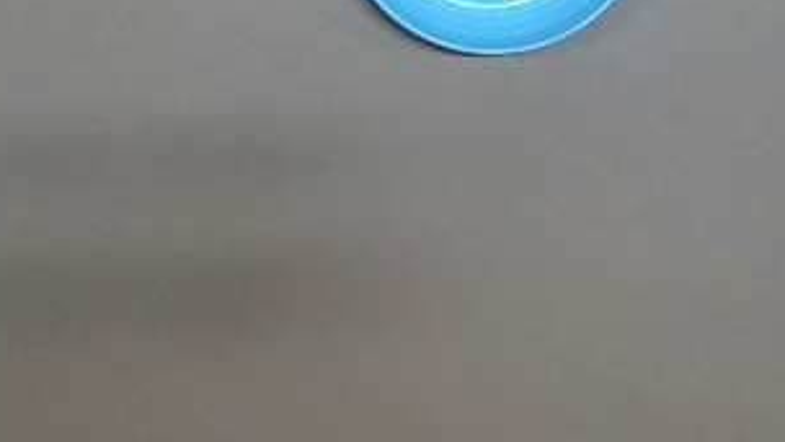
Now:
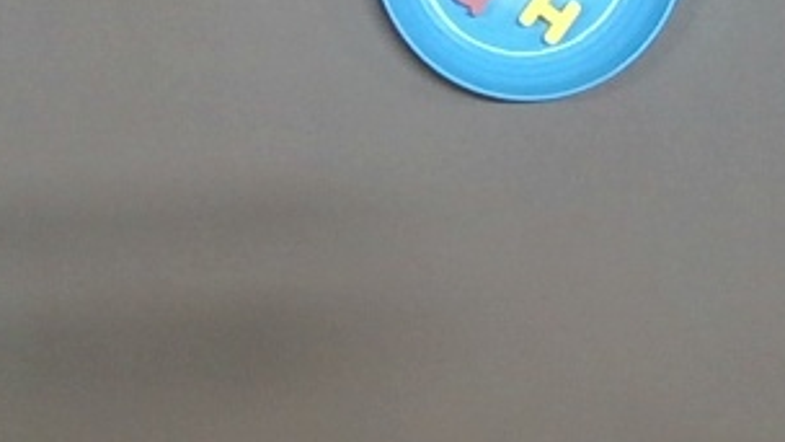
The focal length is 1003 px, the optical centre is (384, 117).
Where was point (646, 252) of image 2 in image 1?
[600, 211]
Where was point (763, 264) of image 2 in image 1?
[716, 228]
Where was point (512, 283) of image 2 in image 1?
[464, 238]
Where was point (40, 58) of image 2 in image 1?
out of view
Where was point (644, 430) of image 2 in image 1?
[589, 389]
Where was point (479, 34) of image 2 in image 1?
out of view
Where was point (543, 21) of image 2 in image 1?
out of view
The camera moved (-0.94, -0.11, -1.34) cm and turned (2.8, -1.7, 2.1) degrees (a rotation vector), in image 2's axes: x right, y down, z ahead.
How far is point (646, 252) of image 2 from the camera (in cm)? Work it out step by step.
Same point in image 1: (600, 211)
Lens distortion: small
Without the rotation = (600, 211) rotated by (-2.8, 1.7, -2.1) degrees = (637, 253)
Shift in x = 637 - 646 = -9 px, too small to triangulate
Estimated depth ≈ 66.3 cm
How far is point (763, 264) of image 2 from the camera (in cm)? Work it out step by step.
Same point in image 1: (716, 228)
Lens distortion: small
Without the rotation = (716, 228) rotated by (-2.8, 1.7, -2.1) degrees = (756, 266)
Shift in x = 756 - 763 = -7 px, too small to triangulate
Estimated depth ≈ 66.3 cm
